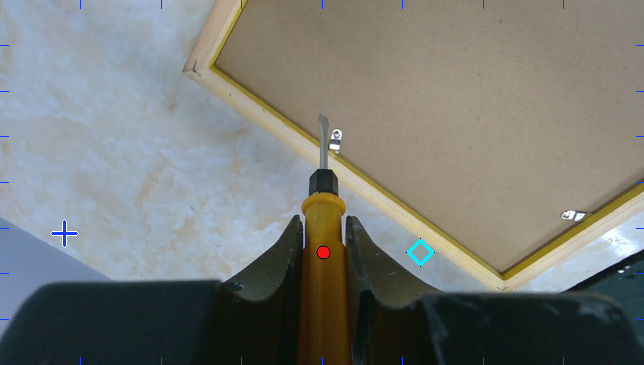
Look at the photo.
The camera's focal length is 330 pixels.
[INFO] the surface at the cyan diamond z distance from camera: 12.4 inches
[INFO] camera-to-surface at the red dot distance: 4.7 inches
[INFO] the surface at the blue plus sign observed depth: 13.8 inches
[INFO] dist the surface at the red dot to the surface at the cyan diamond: 8.6 inches
